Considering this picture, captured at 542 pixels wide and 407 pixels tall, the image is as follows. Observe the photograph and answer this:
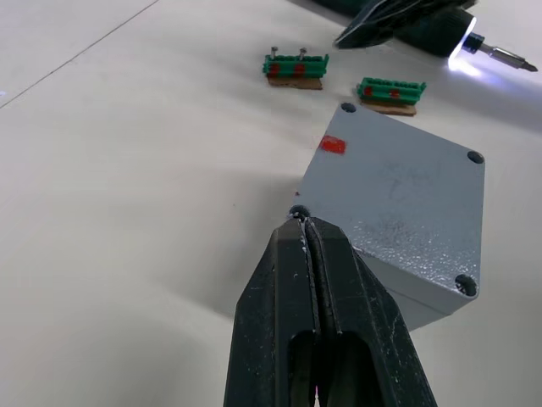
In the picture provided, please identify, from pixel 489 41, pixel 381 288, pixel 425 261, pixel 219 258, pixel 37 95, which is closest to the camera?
pixel 381 288

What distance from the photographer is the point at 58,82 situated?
20.9 cm

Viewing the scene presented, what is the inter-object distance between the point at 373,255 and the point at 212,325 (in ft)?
0.232

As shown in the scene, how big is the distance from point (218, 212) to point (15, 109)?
140 mm

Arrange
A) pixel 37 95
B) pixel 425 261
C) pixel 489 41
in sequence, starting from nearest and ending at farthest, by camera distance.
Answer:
1. pixel 425 261
2. pixel 37 95
3. pixel 489 41

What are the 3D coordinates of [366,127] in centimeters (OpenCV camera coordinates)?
(4.1, -3.2, 14.4)

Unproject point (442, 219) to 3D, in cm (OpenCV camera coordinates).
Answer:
(6.2, 0.7, 12.0)

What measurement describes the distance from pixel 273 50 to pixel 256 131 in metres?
0.087

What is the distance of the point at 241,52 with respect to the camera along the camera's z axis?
25.1 cm

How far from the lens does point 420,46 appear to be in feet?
0.923

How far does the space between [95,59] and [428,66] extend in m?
0.253

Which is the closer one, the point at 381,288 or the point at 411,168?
the point at 381,288

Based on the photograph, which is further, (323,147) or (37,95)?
(37,95)

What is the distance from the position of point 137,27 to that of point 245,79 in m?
0.098

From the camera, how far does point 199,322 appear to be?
133 mm

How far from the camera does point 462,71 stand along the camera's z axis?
0.897ft

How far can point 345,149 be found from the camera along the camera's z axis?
13.5 centimetres

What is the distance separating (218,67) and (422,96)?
0.152m

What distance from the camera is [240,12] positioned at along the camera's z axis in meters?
0.283

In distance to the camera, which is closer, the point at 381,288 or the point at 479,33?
the point at 381,288

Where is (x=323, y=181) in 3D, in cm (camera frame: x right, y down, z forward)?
(1.9, -0.7, 12.2)

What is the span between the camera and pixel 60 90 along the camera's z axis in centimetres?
20.5

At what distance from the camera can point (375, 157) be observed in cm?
13.4
